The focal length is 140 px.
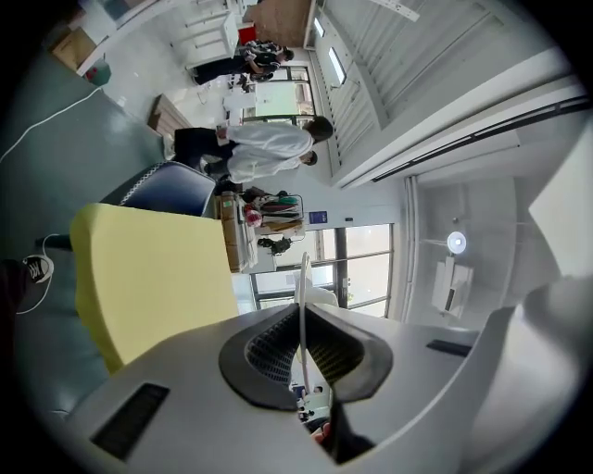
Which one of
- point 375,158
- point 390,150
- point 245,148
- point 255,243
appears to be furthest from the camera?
point 255,243

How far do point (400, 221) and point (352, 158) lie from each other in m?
2.768

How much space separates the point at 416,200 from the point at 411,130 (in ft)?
10.058

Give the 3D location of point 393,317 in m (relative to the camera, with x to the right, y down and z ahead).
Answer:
(3.341, 2.883, 3.993)

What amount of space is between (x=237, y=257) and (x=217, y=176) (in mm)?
1416

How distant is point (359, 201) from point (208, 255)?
370.6 centimetres

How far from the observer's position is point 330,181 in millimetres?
3352

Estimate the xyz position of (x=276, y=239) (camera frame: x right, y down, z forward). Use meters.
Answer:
(-0.563, 0.096, 3.579)

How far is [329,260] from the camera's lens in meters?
3.814

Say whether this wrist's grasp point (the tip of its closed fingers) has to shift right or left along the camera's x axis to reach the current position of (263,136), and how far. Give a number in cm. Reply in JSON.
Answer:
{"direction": "left", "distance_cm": 23.4}

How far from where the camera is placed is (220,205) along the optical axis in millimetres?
1975

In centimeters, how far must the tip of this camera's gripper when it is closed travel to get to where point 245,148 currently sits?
105.8

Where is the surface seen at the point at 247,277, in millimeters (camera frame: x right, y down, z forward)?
(-1289, 1065, 3387)

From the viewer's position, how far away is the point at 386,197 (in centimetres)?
358.6

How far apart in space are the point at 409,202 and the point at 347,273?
276.0 cm

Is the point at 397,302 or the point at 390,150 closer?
the point at 390,150

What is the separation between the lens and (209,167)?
5.136 feet

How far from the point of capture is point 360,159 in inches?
77.37

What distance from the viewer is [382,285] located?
4.145m

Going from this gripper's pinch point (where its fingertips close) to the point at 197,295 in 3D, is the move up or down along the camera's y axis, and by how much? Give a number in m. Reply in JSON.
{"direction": "down", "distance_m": 0.166}

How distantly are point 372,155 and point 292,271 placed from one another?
125.91 inches

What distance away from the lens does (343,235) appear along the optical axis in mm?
3784

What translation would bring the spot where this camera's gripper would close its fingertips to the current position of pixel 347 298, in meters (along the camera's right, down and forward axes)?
(1.505, 1.882, 3.856)

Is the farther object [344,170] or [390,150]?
[344,170]

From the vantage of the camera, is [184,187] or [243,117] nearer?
[184,187]

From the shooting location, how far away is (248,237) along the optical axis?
2.227 meters

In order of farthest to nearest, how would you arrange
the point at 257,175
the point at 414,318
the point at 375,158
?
the point at 414,318
the point at 375,158
the point at 257,175
